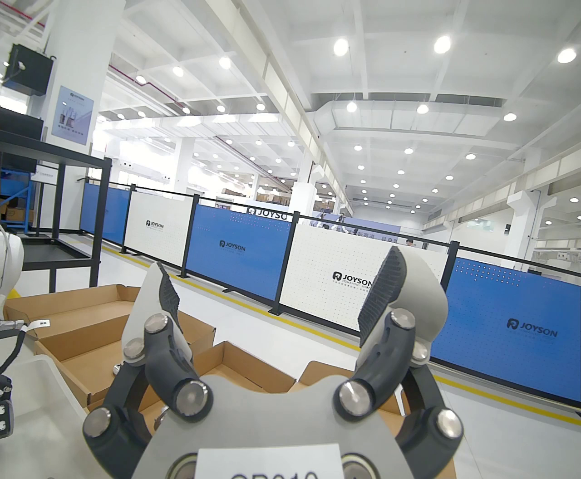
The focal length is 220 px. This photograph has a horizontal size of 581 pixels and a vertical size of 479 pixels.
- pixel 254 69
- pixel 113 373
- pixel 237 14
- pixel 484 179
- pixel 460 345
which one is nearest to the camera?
pixel 113 373

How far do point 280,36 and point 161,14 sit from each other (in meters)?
1.61

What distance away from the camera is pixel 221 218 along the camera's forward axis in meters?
2.40

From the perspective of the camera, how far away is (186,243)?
2.57m

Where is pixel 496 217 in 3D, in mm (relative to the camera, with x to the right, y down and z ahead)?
(5795, -646, 5371)

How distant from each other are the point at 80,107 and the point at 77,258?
303.1cm

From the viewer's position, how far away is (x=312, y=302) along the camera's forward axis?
2.06 meters

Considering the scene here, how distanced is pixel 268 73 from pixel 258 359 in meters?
3.56

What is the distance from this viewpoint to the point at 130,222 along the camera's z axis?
2872 mm

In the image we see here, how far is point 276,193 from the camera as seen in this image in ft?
20.58

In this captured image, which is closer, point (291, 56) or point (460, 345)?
point (460, 345)

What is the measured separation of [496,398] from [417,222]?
627.8 centimetres

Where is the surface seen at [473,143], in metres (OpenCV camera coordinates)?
(3.658, -1.852, 3.763)

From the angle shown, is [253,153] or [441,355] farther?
[253,153]

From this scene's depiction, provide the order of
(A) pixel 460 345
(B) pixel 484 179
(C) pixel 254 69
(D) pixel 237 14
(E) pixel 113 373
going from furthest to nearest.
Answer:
(B) pixel 484 179
(C) pixel 254 69
(D) pixel 237 14
(A) pixel 460 345
(E) pixel 113 373

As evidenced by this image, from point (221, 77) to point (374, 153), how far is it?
11.868ft

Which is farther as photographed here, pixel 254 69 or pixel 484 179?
pixel 484 179

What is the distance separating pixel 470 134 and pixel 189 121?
5.60 meters

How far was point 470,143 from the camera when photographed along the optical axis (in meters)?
3.78

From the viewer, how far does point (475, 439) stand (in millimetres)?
1012

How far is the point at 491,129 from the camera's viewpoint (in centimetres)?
345.6

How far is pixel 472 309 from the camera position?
1.48 metres

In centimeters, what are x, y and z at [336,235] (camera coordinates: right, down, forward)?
(50.1, -4.1, 193.7)
